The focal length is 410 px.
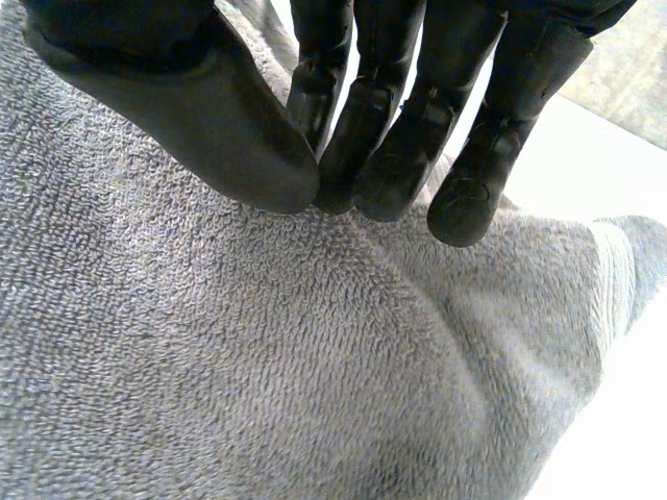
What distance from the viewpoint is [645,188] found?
47.4 centimetres

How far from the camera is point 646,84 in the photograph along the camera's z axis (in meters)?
0.591

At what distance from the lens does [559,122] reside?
58.7 centimetres

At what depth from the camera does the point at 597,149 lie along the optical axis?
53.0 centimetres

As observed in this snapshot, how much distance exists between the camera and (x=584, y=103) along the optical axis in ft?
2.170

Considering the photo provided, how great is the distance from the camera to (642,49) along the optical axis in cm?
58.5

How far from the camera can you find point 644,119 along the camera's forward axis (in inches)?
23.75
